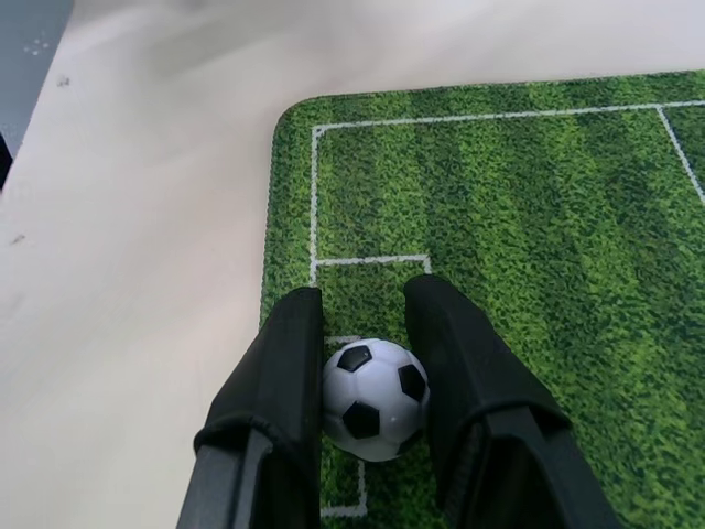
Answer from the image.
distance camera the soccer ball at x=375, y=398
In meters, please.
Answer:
The z-distance from the camera to the soccer ball at x=375, y=398 is 0.074 m.
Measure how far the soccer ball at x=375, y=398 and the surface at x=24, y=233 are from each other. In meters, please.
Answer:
The distance of the soccer ball at x=375, y=398 from the surface at x=24, y=233 is about 0.119 m.
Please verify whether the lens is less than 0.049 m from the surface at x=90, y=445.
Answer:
no
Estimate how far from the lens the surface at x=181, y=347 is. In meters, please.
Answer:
In camera coordinates, the surface at x=181, y=347 has a depth of 0.110 m.
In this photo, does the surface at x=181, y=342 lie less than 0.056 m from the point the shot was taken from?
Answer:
no
